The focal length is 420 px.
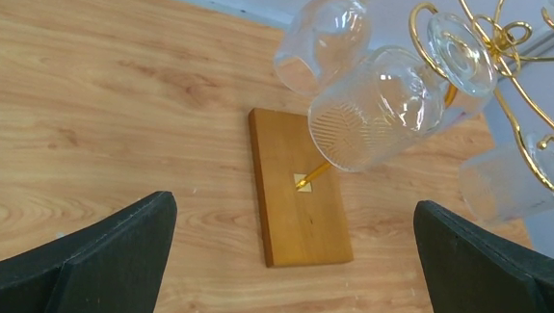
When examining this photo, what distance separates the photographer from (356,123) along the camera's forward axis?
10.85 inches

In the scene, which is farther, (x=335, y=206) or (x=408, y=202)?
(x=408, y=202)

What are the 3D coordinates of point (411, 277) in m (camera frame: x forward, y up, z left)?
(0.600, -0.177, -0.198)

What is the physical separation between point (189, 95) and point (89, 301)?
472 millimetres

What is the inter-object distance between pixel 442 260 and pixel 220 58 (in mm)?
525

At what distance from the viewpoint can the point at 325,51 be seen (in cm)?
31.4

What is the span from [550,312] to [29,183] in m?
0.446

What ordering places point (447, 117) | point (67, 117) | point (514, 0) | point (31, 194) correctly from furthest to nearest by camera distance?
point (514, 0)
point (67, 117)
point (31, 194)
point (447, 117)

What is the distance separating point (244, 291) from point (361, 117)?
0.282 meters

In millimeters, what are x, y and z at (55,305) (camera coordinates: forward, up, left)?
(79, -28, 41)

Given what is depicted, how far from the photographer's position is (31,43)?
471mm

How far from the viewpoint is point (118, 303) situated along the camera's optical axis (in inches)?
4.21

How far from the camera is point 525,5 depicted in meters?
0.762

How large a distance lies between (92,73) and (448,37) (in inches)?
16.00

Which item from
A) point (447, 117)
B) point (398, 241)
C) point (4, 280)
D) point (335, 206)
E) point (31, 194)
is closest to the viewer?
point (4, 280)

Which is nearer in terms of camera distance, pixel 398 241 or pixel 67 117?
pixel 67 117

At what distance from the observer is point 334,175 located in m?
0.585

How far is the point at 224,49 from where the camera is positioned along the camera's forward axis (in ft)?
1.999

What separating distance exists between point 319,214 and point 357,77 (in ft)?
0.986

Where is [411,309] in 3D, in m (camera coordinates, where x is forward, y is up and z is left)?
(0.576, -0.215, -0.190)

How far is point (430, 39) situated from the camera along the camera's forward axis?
0.744 feet

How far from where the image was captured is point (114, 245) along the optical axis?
0.339 feet
